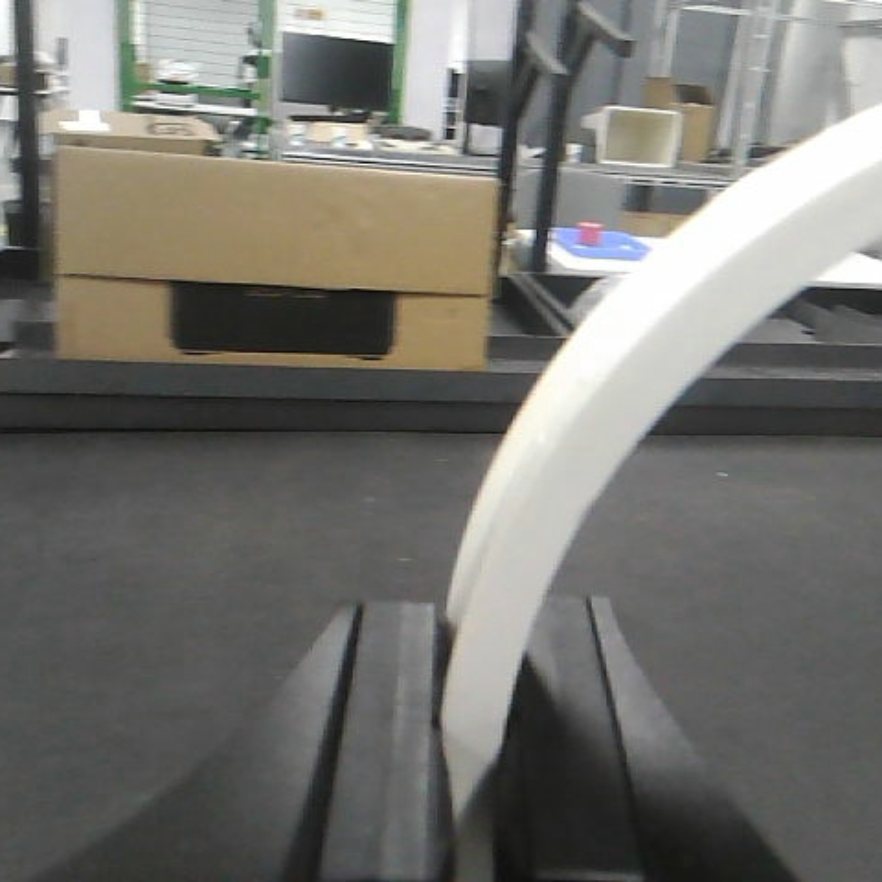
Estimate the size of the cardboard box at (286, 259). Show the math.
Physical size ≈ 45.1 cm
Edge pixels: (58, 252), (491, 267)
Size in the image = √((491 - 58)² + (267 - 252)²) = 433 px
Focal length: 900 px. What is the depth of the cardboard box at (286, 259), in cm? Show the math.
Distance from the camera = focal length · physical size / size in the image = 900 · 45.1 / 433 = 93.7 cm
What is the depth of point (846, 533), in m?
0.90
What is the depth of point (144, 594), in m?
0.70
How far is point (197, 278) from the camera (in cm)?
95.5
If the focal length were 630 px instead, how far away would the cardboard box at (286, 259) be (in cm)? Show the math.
Distance from the camera = focal length · physical size / size in the image = 630 · 45.1 / 433 = 65.6 cm
